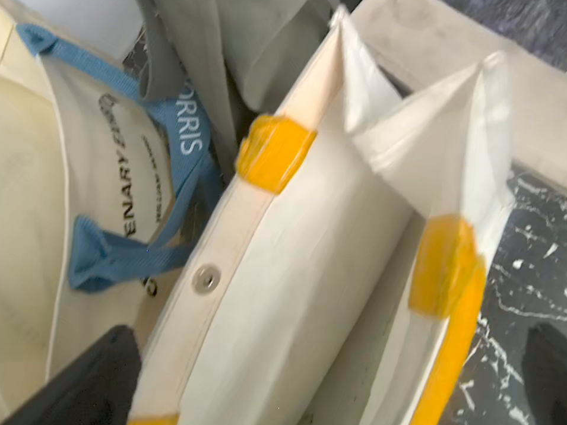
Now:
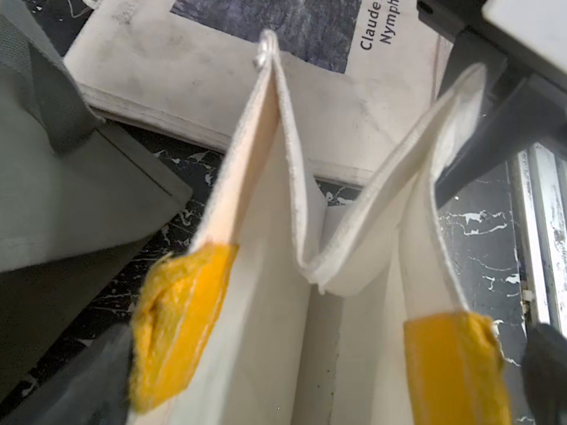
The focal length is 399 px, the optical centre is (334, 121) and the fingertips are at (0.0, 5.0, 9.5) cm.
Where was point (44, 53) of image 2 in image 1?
[334, 10]
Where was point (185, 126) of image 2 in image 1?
[411, 80]
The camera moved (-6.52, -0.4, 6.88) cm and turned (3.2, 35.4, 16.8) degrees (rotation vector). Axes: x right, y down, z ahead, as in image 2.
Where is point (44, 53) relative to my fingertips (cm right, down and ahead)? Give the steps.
Same point in image 1: (334, 10)
Lens distortion: small, but non-square pixels can throw off triangulation
Estimated depth ≈ 19.1 cm
Right of the camera ≈ -13.9 cm
Down from the camera ≈ -3.0 cm
From the fingertips = (right, down, depth) − fingertips = (-13.9, -3.0, 19.1) − (0.0, 5.0, 9.5) = (-13.9, -8.0, 9.6) cm
Between the fingers? no
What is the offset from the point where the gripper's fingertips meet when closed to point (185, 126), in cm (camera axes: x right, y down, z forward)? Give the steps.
Same point in image 1: (411, 80)
Lens distortion: small
Without the rotation = (411, 80) rotated by (-3.2, -35.4, -16.8) degrees = (143, 117)
Shift in x = 143 − 185 = -42 px
Pixels from centre = 143 − 334 = -191 px
Depth = (focal length × move right − pixels from centre × move ahead) / shift = (399 × (-6.52) − (-191) × 6.88) / (-42) = (-2601.48 − (-1314.08)) / (-42) = -1287.4 / (-42) = 30.7 cm
Right of the camera = (x − centre x) × depth / focal length = (185 − 334) × 30.7 / 399 = -11.5 cm
Down from the camera = (y − centre y) × depth / focal length = (126 − 121) × 30.7 / 399 = 0.4 cm
From the fingertips = (right, down, depth) − fingertips = (-11.5, 0.4, 30.7) − (0.0, 5.0, 9.5) = (-11.5, -4.6, 21.2) cm
Between the fingers? no
